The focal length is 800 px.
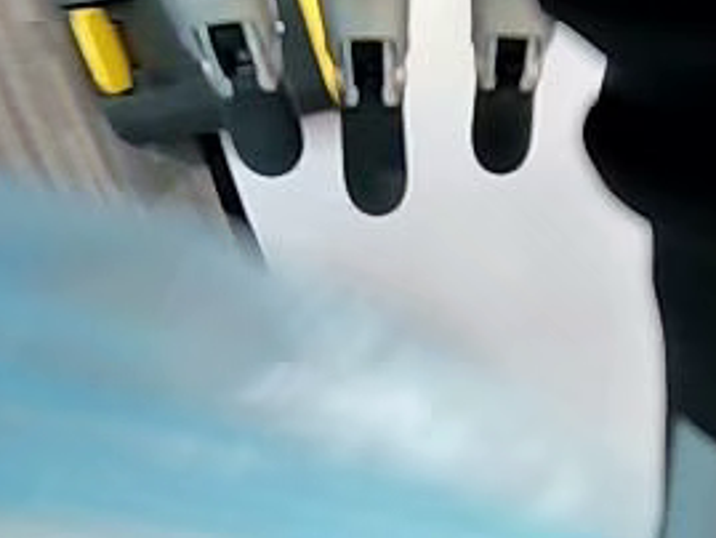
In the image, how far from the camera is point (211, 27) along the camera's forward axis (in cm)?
15.8

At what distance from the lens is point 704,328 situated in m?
0.052

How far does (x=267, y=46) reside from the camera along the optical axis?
166 mm

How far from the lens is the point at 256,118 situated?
17.6 cm

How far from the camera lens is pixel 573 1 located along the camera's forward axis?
0.174 feet

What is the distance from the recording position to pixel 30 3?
1117 mm

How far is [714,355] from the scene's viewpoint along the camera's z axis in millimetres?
51
